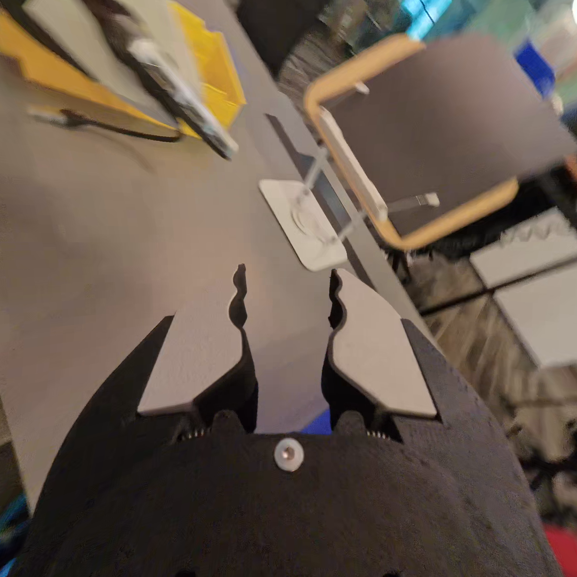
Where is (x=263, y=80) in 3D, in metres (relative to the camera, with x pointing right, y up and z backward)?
(-0.080, 0.655, -0.762)

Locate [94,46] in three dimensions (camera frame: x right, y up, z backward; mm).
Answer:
(-130, 162, -162)

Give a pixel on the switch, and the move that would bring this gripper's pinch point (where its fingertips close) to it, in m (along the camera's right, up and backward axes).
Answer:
(187, 106), offset (-0.073, 0.120, -0.030)

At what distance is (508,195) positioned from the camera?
14.97 inches

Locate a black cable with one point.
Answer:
[125,132]

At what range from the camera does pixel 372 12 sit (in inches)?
185.30

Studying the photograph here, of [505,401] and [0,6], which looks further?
[505,401]

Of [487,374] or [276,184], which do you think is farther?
[487,374]

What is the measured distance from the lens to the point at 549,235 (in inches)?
118.73

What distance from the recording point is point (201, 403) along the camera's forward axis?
0.205 ft

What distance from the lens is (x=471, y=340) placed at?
2.68 metres

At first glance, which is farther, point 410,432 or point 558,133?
point 558,133

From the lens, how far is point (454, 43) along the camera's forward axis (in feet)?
1.43

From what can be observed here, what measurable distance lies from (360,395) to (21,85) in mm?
537

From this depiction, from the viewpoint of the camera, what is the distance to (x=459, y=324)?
265.9cm

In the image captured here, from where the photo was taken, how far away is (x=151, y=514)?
41 millimetres

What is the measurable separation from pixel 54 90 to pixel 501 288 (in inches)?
87.82

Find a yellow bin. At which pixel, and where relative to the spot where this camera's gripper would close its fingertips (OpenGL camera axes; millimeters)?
(218,78), offset (-139, 407, -338)

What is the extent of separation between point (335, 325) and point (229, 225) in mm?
362

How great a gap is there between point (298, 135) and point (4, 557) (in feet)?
3.60
